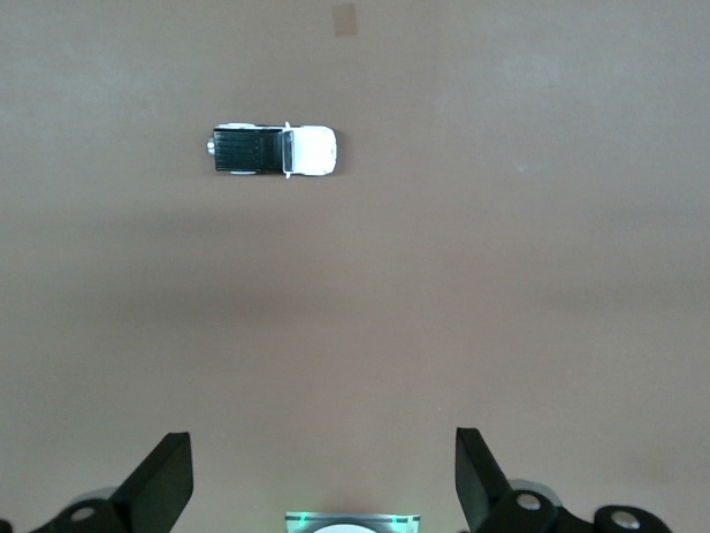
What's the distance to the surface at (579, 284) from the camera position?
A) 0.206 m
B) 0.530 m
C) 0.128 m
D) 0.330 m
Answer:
B
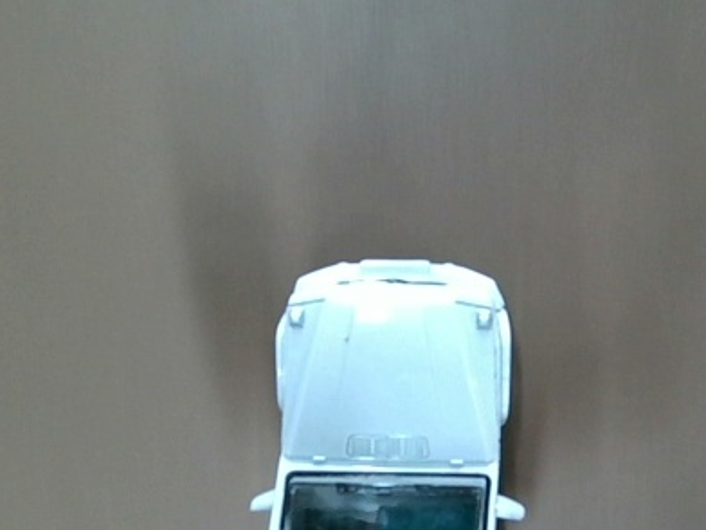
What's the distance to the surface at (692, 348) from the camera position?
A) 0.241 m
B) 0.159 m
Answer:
B
